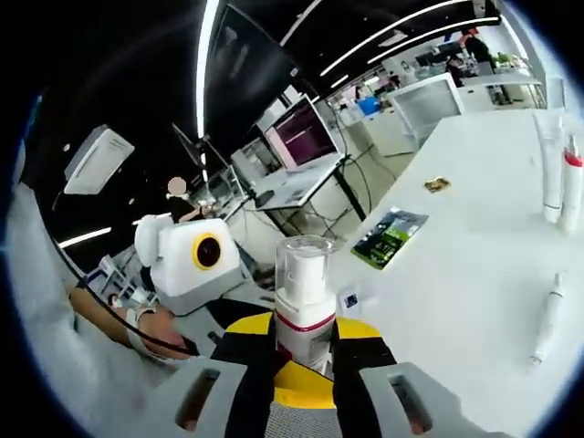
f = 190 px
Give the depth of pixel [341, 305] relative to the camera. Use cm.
The depth is 32.1 centimeters.
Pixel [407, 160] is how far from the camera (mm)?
Estimated at 2245 millimeters.
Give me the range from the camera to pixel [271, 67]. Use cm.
38.7 centimeters.
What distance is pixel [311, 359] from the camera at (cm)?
I'd estimate 9.8 centimeters.
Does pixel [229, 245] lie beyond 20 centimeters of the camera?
no
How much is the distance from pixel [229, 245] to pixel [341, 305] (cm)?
25.0 centimeters or so.
